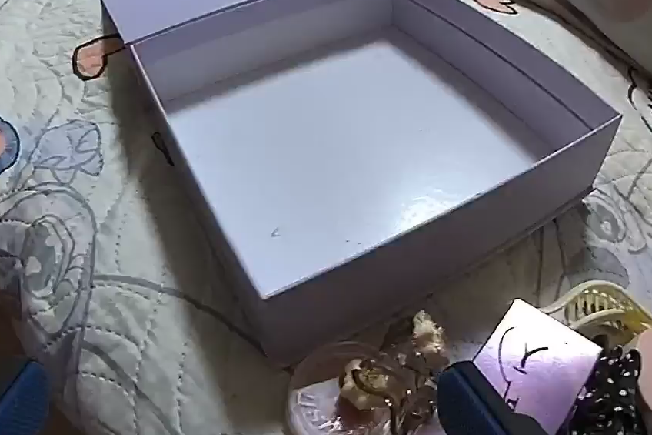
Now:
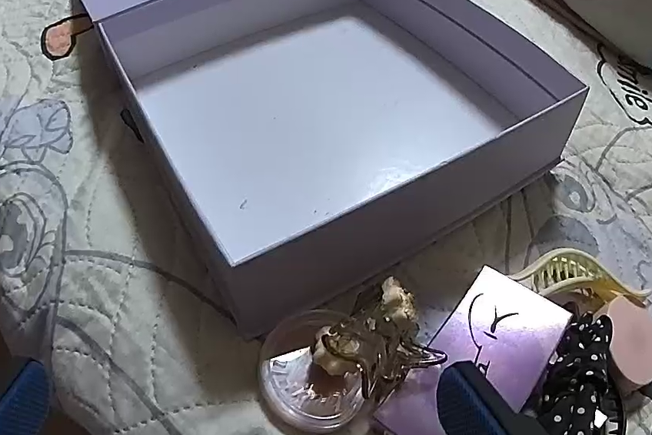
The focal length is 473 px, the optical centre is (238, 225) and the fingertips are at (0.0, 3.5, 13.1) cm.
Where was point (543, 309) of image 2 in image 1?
[573, 343]
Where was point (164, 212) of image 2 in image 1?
[194, 238]
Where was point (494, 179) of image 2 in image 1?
[528, 210]
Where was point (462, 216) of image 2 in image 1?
[495, 247]
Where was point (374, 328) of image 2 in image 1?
[404, 363]
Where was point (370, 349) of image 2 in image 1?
[399, 384]
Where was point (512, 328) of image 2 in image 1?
[542, 363]
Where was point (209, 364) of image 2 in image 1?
[236, 395]
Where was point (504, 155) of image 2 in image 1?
[539, 185]
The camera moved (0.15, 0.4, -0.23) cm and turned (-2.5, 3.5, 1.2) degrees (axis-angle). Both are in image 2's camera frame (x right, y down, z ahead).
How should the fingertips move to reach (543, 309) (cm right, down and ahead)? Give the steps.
In image 1: (573, 343)
Lens distortion: too large to triangulate
Estimated depth ≈ 17.5 cm
Right of the camera ≈ 13.4 cm
Down from the camera ≈ 3.7 cm
Offset = (right, down, depth) - fingertips = (13.4, 3.7, 17.5) - (0.0, 3.5, 13.1) = (13.4, 0.2, 4.4) cm
Between the fingers? no
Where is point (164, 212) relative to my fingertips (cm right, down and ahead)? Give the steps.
In image 1: (194, 238)
Lens distortion: small
With the camera's turn undone = (194, 238) rotated by (2.5, -3.5, -1.2) degrees = (165, 219)
Shift in y = 219 - 212 = 7 px, too small to triangulate
Estimated depth ≈ 24.6 cm
Right of the camera = (x - centre x) * depth / focal length = (164 - 238) * 24.6 / 473 = -3.8 cm
Down from the camera = (y - centre y) * depth / focal length = (212 - 225) * 24.6 / 473 = -0.7 cm
Offset = (right, down, depth) - fingertips = (-3.8, -0.7, 24.6) - (0.0, 3.5, 13.1) = (-3.8, -4.2, 11.5) cm
Between the fingers? no
